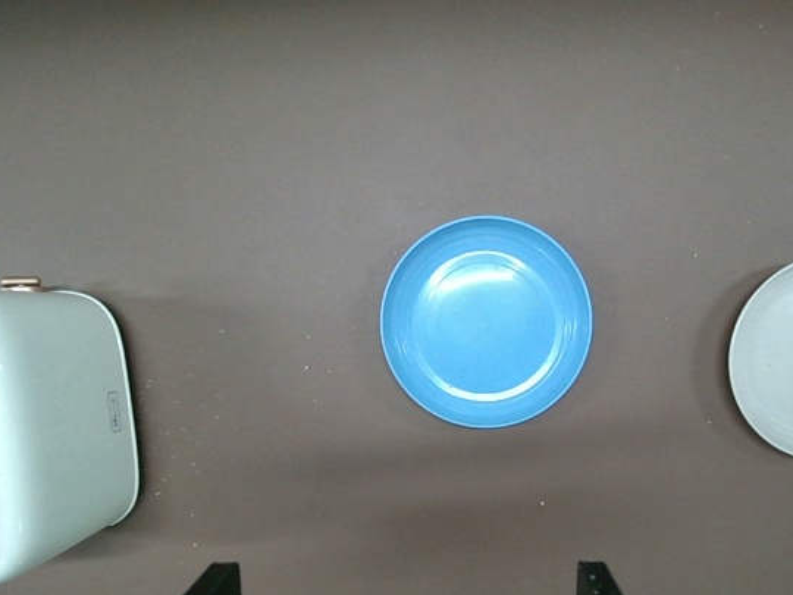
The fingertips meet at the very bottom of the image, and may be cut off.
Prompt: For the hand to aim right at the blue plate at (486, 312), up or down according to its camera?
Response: up

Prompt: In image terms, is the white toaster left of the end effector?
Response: yes

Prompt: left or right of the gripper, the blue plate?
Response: right

